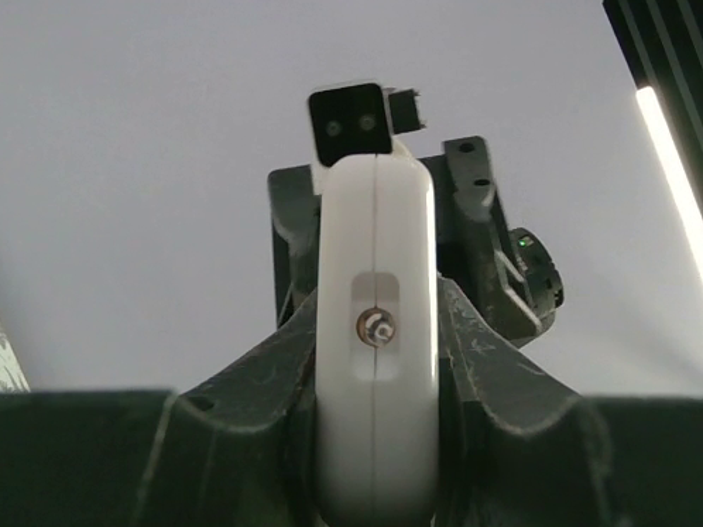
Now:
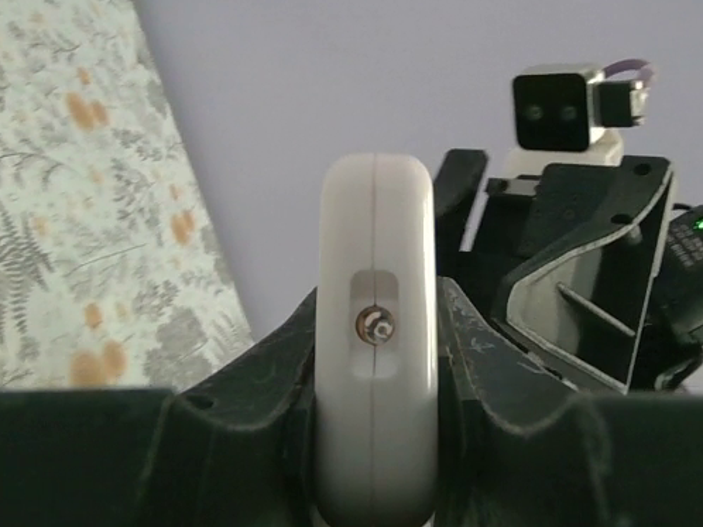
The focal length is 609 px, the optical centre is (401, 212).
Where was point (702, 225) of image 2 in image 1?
moved
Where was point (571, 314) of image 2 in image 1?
hidden
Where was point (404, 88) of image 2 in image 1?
[199, 122]
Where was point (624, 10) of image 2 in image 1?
[411, 48]
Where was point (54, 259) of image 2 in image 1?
out of view
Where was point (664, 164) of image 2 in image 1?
moved
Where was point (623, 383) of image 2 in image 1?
hidden
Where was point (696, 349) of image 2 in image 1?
hidden
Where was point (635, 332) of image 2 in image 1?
hidden
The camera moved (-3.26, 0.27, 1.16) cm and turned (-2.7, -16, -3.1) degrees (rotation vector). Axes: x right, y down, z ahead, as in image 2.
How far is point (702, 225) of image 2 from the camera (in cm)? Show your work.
Match in image 1: it moved, so can't triangulate
Estimated depth ≈ 31.8 cm
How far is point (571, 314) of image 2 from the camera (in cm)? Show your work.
Match in image 1: hidden, so can't triangulate
Estimated depth ≈ 22.3 cm
